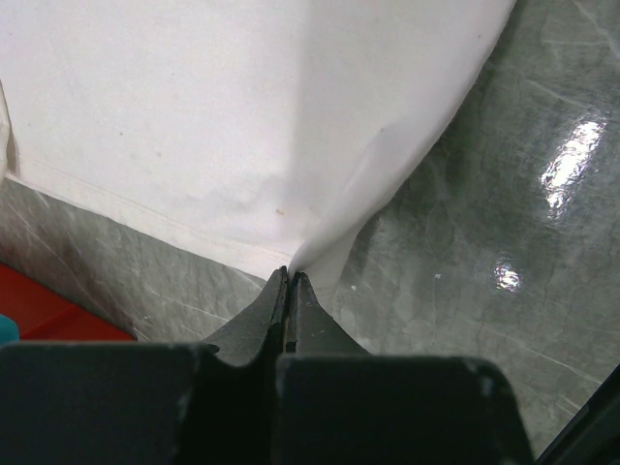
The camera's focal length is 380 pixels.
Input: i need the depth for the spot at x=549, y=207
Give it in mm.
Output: 146
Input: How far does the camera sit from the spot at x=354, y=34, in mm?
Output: 151
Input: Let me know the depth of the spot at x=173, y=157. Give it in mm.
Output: 216
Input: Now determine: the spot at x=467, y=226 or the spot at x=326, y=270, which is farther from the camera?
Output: spot at x=326, y=270
